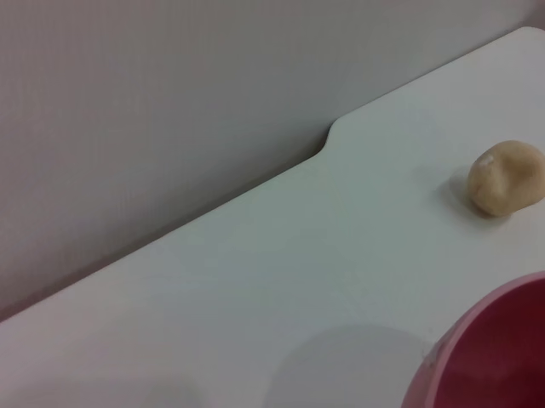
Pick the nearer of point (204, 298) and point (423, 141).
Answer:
point (204, 298)
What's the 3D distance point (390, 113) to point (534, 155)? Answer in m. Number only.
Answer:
0.140
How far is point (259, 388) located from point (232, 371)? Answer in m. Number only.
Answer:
0.019
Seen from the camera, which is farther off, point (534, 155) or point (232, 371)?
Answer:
point (534, 155)
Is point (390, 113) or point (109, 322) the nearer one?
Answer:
point (109, 322)
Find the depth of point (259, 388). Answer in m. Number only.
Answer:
0.298
